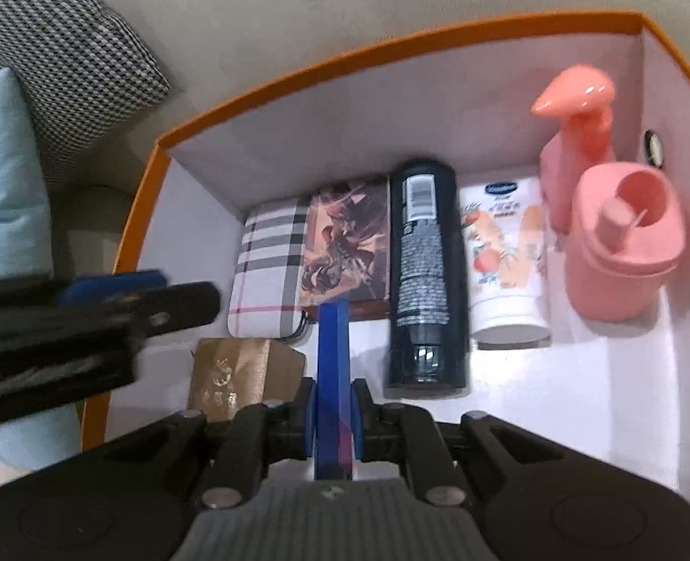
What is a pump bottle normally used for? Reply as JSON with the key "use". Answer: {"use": "dispensing liquid such as soap or lotion"}
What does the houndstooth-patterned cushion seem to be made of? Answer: Woven fabric
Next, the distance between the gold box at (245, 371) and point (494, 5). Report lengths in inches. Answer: approx. 11.7 inches
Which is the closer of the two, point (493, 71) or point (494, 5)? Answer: point (493, 71)
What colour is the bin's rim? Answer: Orange
